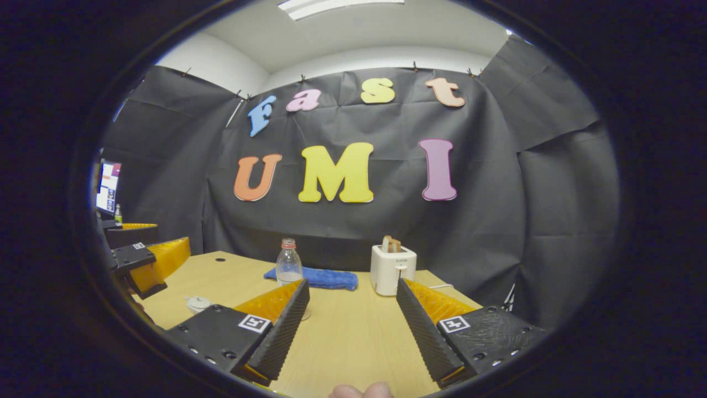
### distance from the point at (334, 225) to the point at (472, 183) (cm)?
64.3 centimeters

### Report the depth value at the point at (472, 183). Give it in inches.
25.1 inches

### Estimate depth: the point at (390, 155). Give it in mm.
779 millimeters

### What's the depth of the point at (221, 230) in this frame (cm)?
93.0 centimeters

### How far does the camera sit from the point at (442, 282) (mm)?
582 millimeters

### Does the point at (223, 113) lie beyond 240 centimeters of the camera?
no

